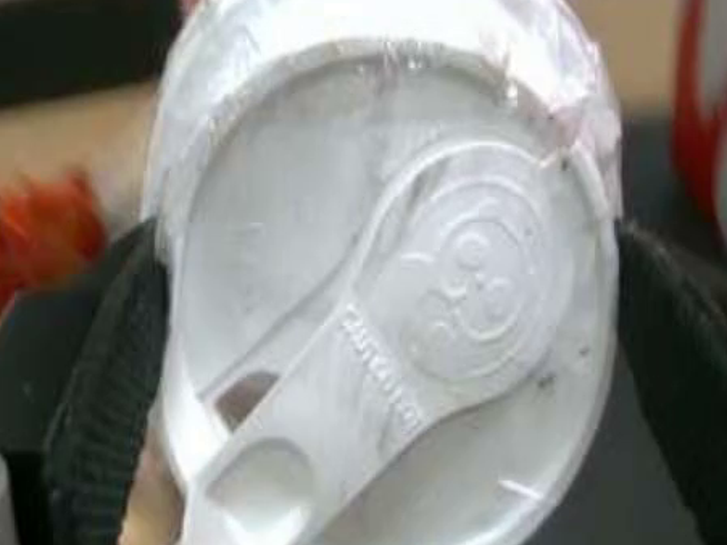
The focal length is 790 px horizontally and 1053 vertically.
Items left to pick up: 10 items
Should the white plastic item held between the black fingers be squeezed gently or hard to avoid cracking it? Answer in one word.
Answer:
Gently
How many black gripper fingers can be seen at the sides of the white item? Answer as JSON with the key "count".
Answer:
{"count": 2}
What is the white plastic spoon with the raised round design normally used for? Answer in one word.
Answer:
Scooping
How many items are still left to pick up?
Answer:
10 items
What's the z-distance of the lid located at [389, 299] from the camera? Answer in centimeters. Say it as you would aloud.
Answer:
Twelve centimetres
